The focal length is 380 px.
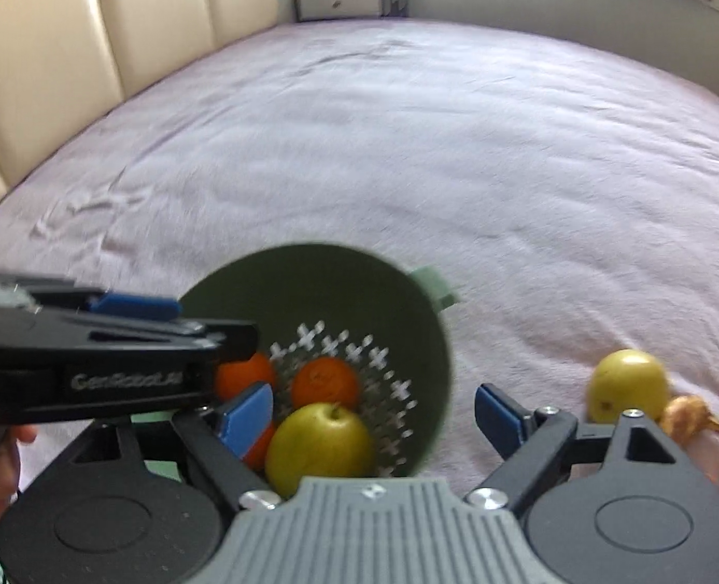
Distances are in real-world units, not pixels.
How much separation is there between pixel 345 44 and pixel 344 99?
0.523 metres

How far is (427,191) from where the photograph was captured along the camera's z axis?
1.440 ft

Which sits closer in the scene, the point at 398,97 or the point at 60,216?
the point at 60,216

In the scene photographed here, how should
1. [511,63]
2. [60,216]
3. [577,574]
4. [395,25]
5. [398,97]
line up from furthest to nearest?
1. [395,25]
2. [511,63]
3. [398,97]
4. [60,216]
5. [577,574]

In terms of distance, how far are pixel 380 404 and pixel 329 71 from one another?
32.48 inches

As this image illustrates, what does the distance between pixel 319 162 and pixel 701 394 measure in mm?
515

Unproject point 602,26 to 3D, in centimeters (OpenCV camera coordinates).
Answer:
(124.7, -140.1, 136.9)

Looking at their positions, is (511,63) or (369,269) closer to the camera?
(369,269)

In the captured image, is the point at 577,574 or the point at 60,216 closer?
the point at 577,574

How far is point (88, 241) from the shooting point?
45.4cm

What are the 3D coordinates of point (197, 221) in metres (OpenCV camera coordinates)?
(-0.199, -0.087, 0.443)

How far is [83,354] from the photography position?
0.238 ft

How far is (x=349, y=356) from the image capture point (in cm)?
30.1

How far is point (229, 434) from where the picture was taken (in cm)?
9.7

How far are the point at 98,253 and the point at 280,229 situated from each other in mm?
263

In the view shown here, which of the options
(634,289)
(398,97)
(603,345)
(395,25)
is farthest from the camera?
(395,25)

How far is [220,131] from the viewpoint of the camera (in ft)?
2.073

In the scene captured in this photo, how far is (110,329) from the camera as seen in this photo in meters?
0.095

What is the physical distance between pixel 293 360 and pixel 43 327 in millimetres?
234

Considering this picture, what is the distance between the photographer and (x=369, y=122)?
1.922 feet

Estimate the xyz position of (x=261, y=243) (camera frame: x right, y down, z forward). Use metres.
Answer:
(-0.104, -0.052, 0.402)

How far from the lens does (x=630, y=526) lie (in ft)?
0.140

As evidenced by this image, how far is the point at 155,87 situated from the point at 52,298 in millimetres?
1212
